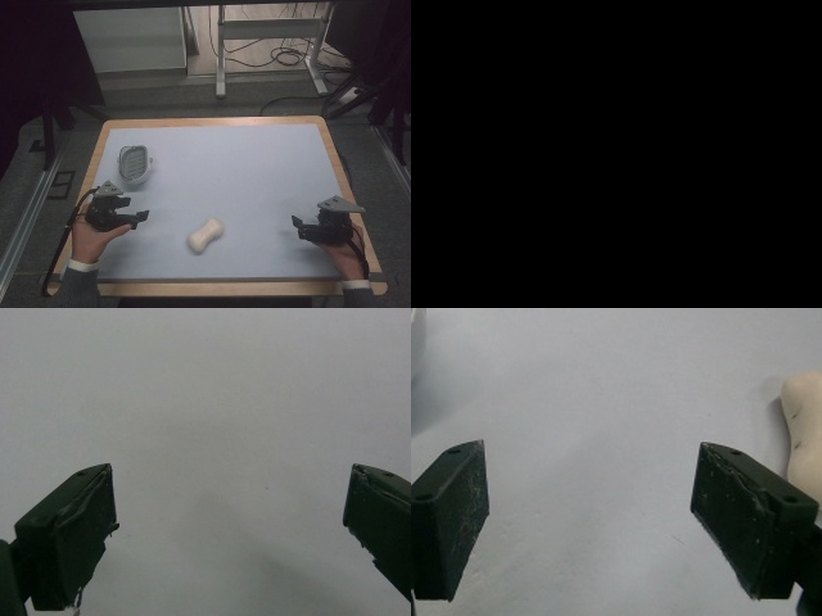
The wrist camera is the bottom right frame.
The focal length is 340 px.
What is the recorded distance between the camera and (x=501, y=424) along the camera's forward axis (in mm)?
186

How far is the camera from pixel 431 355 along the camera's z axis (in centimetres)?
19.7

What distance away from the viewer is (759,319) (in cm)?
28.6

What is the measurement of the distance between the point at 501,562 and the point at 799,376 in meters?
0.211

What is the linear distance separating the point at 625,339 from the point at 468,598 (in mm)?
193

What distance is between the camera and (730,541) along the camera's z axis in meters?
0.094

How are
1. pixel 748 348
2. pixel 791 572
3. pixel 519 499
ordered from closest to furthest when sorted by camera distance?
pixel 791 572
pixel 519 499
pixel 748 348

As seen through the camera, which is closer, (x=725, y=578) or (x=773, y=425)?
(x=725, y=578)

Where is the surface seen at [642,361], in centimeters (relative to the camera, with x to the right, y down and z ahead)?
(1.7, -6.9, 23.6)

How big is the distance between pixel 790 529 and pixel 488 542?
128 millimetres

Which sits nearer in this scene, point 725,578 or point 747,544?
point 747,544

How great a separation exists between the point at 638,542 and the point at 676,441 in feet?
0.230

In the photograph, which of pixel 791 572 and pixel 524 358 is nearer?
pixel 791 572

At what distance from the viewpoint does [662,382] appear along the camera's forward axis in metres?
0.231

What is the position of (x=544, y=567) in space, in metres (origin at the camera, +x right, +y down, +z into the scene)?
(-0.035, 0.051, 0.157)

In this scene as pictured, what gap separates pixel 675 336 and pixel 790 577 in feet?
0.686

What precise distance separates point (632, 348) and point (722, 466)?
0.533 feet

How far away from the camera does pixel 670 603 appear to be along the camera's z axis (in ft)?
0.540

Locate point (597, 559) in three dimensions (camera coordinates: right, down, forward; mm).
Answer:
(-10, 49, 165)

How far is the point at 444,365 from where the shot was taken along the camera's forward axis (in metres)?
0.195

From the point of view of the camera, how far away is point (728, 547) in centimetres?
9.5

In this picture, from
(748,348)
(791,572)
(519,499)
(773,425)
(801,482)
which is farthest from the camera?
(748,348)

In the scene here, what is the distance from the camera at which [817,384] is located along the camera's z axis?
220 millimetres
